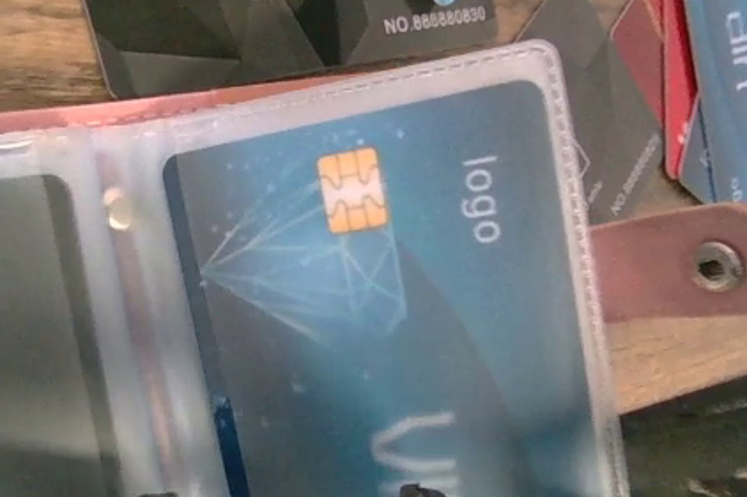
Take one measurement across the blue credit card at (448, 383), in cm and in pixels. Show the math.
True span ≈ 5.3 cm
Endpoints: (218, 431), (590, 354)
Span in pixels = √((590 - 218)² + (431 - 354)²) = 380 px
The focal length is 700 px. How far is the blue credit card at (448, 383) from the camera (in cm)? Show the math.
Depth = focal length × true span / span in pixels = 700 × 5.3 / 380 = 9.8 cm
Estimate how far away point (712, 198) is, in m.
0.19
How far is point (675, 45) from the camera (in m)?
0.18
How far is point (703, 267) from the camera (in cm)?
12.0
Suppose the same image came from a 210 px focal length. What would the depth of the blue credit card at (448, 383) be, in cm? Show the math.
Depth = focal length × true span / span in pixels = 210 × 5.3 / 380 = 2.9 cm
